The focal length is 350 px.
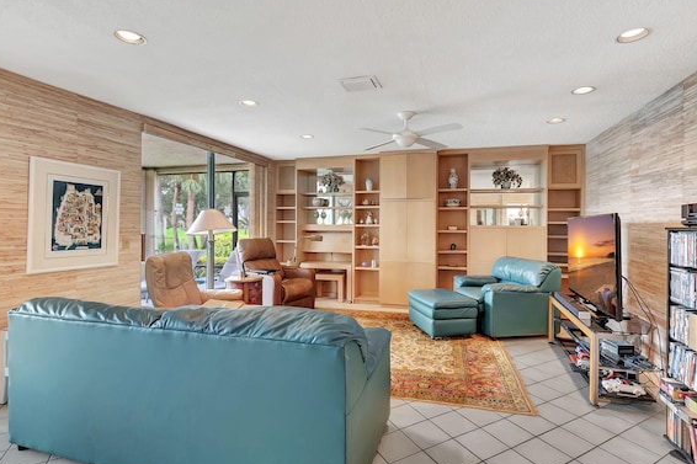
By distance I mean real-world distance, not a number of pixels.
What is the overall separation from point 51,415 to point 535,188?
5636 mm

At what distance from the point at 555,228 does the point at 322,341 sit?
500cm

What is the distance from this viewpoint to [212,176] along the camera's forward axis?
17.6ft

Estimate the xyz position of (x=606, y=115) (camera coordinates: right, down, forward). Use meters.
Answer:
(2.70, -1.23, 3.57)

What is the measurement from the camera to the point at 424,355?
3519 mm

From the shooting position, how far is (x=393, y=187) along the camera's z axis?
218 inches

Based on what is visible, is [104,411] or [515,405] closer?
[104,411]

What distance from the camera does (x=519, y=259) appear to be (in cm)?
463

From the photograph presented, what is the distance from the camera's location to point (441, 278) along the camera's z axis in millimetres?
5708

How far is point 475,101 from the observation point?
3207 mm

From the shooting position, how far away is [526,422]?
2.31 m

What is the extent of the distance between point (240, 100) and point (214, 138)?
173cm

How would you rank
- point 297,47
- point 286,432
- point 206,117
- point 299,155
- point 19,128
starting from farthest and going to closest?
1. point 299,155
2. point 206,117
3. point 19,128
4. point 297,47
5. point 286,432

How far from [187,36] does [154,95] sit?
1274mm

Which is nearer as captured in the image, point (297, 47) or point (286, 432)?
point (286, 432)

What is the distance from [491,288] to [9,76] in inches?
185

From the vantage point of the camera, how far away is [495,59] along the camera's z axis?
237cm

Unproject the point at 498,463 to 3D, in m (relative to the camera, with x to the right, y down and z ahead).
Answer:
(0.83, 1.27, 1.92)

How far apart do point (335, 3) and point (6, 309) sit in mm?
3196

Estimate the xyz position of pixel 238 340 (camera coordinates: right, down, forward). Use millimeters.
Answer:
(-474, 468, 1557)

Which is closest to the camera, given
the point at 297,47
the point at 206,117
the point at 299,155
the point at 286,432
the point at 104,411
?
the point at 286,432

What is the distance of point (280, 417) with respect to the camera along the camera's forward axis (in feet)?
4.94

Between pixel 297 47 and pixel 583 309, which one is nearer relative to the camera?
pixel 297 47
